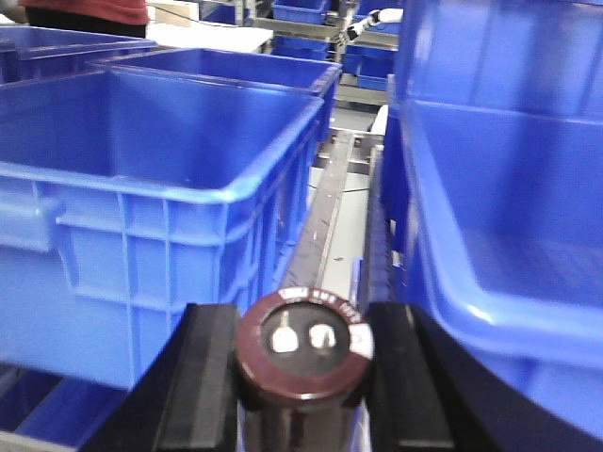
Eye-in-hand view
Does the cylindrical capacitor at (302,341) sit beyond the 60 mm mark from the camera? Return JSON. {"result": true}
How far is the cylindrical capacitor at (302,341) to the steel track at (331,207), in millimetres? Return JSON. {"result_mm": 572}
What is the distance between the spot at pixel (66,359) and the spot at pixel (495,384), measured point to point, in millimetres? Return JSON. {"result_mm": 325}
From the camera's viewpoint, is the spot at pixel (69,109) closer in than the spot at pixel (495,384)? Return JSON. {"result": false}
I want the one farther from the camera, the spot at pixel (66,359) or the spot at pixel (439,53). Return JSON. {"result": "spot at pixel (439,53)"}
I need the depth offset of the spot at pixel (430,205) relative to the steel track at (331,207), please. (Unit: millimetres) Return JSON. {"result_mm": -384}
